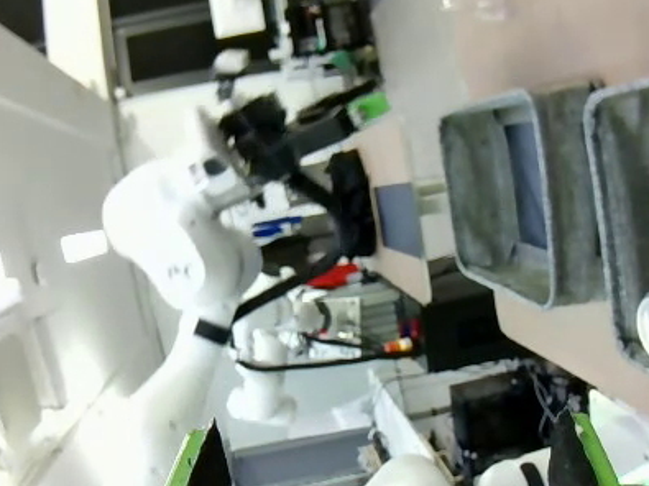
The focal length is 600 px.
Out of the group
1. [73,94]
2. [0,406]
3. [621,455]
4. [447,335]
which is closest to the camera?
[621,455]

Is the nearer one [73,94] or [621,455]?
[621,455]

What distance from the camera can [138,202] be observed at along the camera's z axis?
2.111ft

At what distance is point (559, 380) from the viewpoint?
7.258 feet

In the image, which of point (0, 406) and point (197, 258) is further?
point (0, 406)

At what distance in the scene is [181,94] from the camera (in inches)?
223.77

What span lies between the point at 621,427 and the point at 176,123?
5.47m

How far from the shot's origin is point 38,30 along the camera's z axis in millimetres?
5166

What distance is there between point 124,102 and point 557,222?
5752 mm

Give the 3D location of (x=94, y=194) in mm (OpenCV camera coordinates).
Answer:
(-1874, -409, 4675)

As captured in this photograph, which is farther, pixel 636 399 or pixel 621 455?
pixel 621 455

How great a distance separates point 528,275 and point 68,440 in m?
3.00

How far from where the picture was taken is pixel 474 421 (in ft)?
8.34

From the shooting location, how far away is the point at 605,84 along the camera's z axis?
1.750 ft

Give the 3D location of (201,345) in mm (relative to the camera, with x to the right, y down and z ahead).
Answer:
(-141, 116, 669)

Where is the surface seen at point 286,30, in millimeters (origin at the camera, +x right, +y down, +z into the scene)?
(-307, -1712, 4645)

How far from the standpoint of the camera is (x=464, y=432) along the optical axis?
254.3 centimetres

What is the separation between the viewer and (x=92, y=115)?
5048 millimetres

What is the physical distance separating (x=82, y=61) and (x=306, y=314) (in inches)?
174.72

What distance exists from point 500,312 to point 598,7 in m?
0.54

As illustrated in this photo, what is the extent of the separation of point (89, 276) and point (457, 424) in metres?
2.87

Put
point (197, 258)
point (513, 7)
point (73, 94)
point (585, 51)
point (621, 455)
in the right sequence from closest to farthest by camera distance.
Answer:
1. point (585, 51)
2. point (197, 258)
3. point (513, 7)
4. point (621, 455)
5. point (73, 94)

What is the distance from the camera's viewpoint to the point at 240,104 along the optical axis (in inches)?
24.30
